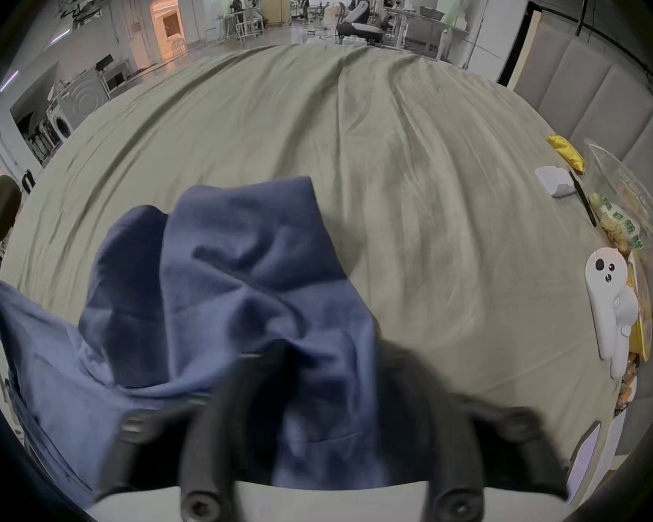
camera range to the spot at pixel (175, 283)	111 millimetres.
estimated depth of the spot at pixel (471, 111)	228 millimetres.
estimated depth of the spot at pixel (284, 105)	200 millimetres.
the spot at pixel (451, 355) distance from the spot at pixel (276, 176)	172 millimetres.
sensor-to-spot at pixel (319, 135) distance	174 millimetres.
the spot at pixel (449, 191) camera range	152 millimetres.
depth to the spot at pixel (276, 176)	153 millimetres.
